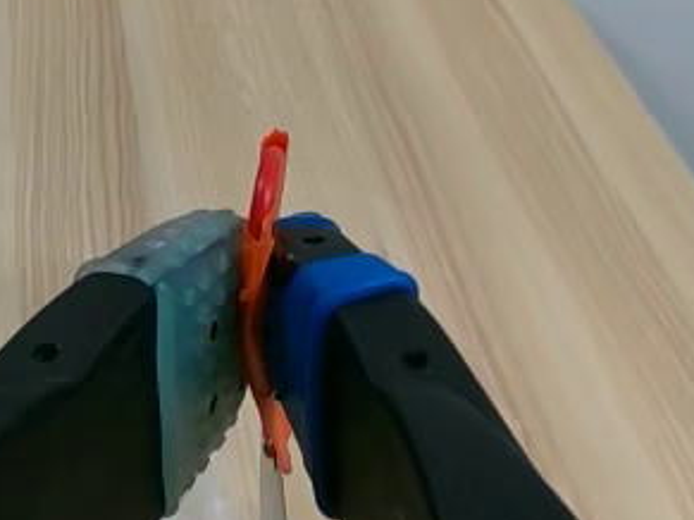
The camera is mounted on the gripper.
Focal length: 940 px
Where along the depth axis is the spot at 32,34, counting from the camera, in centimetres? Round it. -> 67
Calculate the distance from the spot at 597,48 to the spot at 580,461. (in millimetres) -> 397
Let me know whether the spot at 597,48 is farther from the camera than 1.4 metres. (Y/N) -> N.
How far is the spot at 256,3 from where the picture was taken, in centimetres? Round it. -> 73
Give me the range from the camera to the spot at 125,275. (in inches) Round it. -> 4
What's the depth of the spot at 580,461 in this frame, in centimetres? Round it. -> 50
